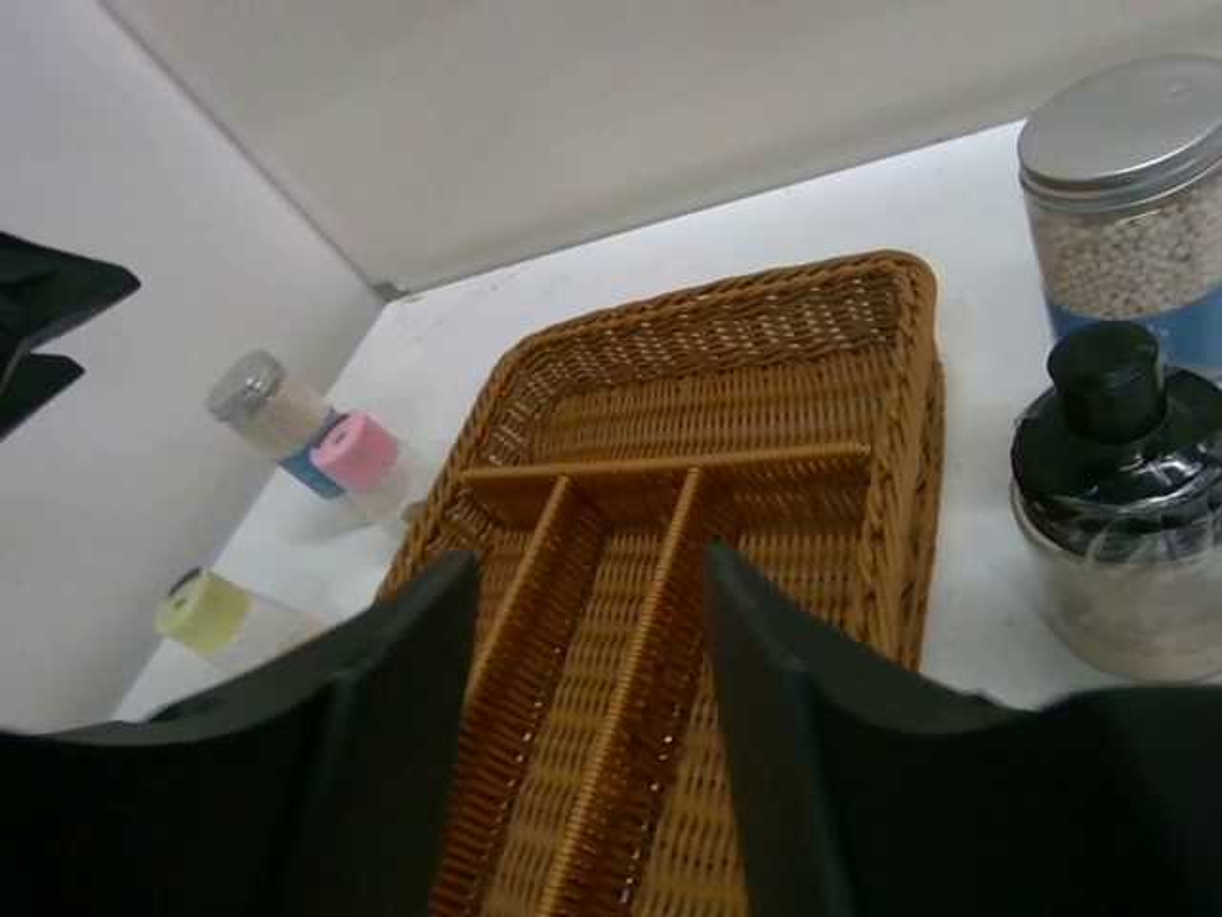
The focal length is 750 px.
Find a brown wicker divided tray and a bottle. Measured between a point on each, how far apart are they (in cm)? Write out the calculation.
Brown wicker divided tray: pixel (757, 411), depth: about 43.0 cm
Bottle: pixel (239, 629), depth: about 46.6 cm
Difference across the image: about 34.3 cm
Depth difference = 46.6 - 43.0 = 3.6 cm
Distance = sqrt(difference across the image^2 + depth difference^2) = sqrt(34.3^2 + 3.6^2) = 34.5 cm
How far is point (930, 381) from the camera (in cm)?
35.4
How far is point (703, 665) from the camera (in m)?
0.348
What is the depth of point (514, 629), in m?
0.370
